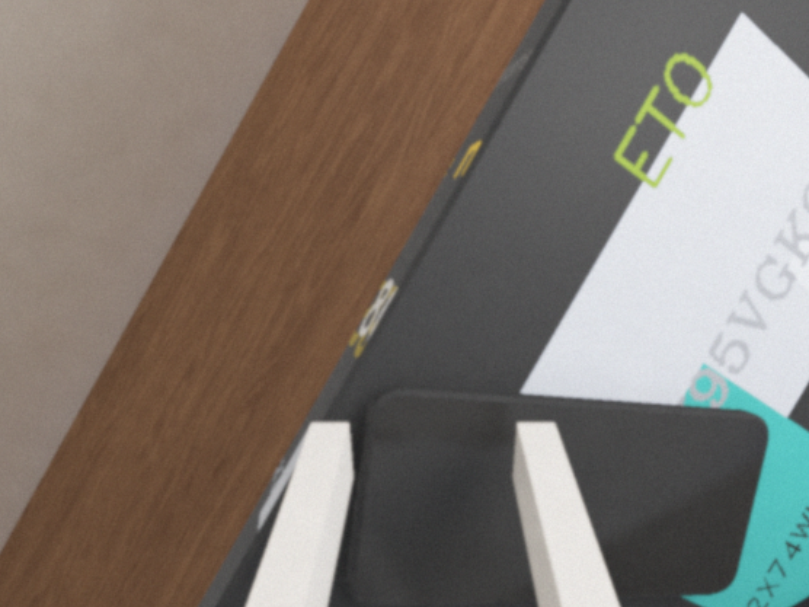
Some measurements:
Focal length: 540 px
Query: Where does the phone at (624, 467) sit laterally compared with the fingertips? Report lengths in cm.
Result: About 6.6 centimeters to the right.
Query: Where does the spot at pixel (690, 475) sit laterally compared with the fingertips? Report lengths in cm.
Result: About 9.2 centimeters to the right.
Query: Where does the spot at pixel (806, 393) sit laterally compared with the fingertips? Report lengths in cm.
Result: About 14.6 centimeters to the right.
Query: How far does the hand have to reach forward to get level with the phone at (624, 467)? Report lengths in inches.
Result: Roughly 0.7 inches ahead of the tips.
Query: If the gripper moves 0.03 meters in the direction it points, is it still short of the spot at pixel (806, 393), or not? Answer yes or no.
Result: Yes.
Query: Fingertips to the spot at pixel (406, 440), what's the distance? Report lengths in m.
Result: My estimate: 0.010 meters.
